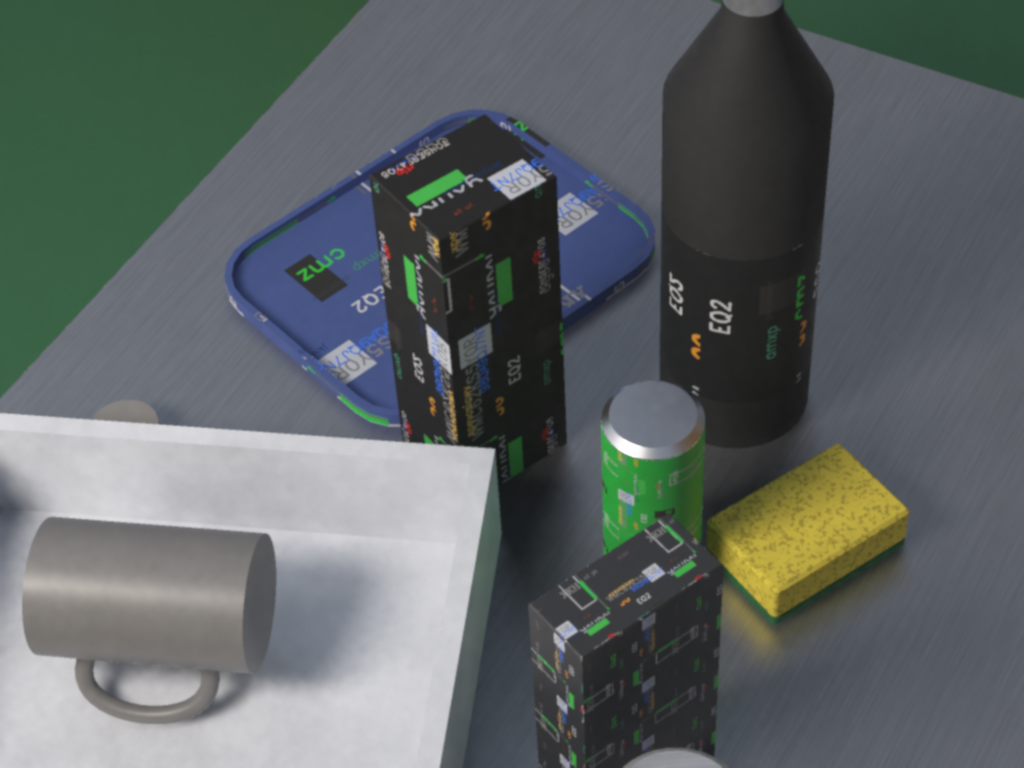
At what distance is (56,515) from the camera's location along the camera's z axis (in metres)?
1.257

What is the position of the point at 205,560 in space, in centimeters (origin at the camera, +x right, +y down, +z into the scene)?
(-15.5, 8.9, 110.8)

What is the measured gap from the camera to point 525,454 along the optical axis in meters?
1.258

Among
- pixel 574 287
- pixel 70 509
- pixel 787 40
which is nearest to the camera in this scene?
pixel 787 40

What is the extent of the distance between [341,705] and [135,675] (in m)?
0.115

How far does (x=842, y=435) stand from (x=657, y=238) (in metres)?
0.194

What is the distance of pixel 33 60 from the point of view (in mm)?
2537

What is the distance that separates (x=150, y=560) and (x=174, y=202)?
130.4 cm

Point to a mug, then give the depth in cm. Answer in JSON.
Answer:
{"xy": [149, 604], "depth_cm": 110.3}

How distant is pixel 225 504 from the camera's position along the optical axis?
123.1 centimetres

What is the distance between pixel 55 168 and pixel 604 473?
1.417 metres

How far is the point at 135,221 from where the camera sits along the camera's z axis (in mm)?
2352

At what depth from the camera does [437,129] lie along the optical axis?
1.453m

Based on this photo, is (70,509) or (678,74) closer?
(678,74)

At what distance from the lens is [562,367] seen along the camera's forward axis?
1.228m

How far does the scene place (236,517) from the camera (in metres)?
1.239

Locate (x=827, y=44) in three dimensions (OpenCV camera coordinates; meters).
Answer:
(0.217, -0.233, 1.505)

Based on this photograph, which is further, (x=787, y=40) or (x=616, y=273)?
(x=616, y=273)
